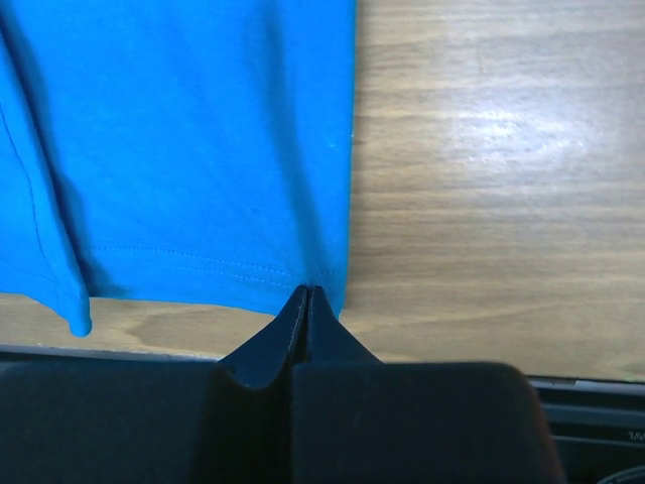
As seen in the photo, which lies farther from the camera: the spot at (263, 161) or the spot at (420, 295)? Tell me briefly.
That would be the spot at (420, 295).

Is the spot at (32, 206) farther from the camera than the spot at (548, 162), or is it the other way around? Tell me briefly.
I'd go with the spot at (32, 206).

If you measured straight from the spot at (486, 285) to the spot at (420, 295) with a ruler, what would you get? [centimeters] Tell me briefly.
roughly 2.7 cm

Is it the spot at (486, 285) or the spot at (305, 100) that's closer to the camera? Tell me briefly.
Going with the spot at (305, 100).

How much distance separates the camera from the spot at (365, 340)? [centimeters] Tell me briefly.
Depth: 18.8 cm.

